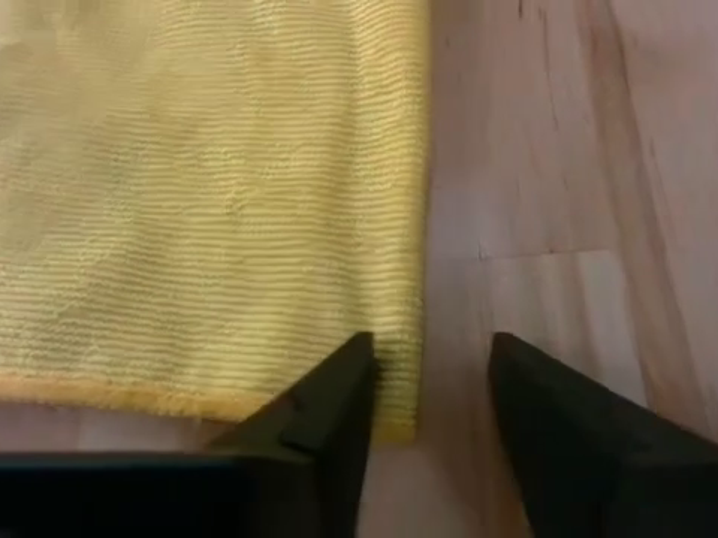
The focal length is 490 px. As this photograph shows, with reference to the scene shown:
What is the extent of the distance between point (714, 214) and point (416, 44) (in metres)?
0.076

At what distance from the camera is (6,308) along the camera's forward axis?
118 mm

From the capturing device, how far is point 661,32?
0.107 meters

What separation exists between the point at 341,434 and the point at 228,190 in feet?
0.239

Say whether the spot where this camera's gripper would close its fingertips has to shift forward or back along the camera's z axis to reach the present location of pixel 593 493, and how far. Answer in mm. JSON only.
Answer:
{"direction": "back", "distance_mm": 47}

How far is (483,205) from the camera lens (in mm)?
105

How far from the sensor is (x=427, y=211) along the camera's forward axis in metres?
0.108

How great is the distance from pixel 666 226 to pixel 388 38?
0.253 ft

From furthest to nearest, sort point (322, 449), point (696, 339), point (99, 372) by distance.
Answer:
point (99, 372)
point (696, 339)
point (322, 449)

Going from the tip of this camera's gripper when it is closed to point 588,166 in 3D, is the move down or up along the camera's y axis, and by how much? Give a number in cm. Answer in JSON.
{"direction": "up", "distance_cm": 4.3}

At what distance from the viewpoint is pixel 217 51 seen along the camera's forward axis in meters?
0.132

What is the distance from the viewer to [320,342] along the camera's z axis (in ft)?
0.342

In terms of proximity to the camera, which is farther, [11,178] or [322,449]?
[11,178]

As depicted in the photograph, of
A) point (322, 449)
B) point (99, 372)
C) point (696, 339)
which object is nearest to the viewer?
point (322, 449)

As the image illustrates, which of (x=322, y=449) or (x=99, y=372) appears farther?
(x=99, y=372)

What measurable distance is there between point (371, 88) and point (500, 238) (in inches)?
1.92

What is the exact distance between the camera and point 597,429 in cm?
6.1

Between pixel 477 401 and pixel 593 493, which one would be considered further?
pixel 477 401

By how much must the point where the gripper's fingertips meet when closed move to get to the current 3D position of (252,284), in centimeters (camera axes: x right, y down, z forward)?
(-4.3, -1.6, 0.4)

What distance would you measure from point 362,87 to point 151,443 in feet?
0.312

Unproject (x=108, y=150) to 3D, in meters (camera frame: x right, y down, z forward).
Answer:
(-0.064, -0.031, 0.130)

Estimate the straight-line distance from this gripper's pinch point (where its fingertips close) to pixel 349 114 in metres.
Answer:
0.063

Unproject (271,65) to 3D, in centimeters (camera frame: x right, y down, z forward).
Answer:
(-2.2, -5.3, 12.7)

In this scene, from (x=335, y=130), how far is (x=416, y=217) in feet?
0.103

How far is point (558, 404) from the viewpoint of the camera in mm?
70

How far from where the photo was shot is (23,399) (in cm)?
11.2

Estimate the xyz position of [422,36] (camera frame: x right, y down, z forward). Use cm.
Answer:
(1.5, -5.5, 11.4)
